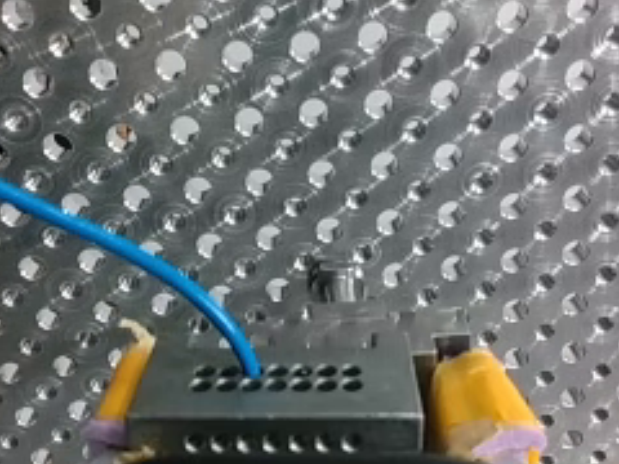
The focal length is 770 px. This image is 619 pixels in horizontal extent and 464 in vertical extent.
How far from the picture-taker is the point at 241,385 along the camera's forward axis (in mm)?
118

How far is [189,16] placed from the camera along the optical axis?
0.227 meters

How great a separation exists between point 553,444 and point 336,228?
126 millimetres

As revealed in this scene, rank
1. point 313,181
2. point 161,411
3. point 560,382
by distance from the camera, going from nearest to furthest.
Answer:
point 161,411, point 313,181, point 560,382

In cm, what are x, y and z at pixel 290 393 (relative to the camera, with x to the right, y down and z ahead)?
(-0.3, 2.5, 11.7)

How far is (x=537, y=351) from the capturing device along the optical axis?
0.279 metres

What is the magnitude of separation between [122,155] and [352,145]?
0.237ft

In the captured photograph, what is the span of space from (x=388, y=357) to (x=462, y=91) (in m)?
0.133

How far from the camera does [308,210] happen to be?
25.4 centimetres

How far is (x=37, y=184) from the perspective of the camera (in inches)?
9.76

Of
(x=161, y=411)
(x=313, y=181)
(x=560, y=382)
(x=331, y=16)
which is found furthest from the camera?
(x=560, y=382)

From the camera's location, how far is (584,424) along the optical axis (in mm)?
294

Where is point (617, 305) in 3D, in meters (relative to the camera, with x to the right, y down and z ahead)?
(0.107, 0.026, 0.272)

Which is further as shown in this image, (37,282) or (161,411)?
(37,282)

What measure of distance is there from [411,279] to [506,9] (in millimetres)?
92

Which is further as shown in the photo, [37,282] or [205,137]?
[37,282]

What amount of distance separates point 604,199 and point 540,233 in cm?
2.3

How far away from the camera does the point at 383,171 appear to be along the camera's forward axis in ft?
0.816

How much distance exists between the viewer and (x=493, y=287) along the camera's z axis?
26.8 centimetres

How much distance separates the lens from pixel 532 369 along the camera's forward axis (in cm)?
28.2

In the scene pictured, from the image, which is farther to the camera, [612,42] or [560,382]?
[560,382]

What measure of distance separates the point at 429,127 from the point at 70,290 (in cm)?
13.2

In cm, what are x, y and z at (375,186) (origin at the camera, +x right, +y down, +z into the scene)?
(2.1, -1.5, 25.1)
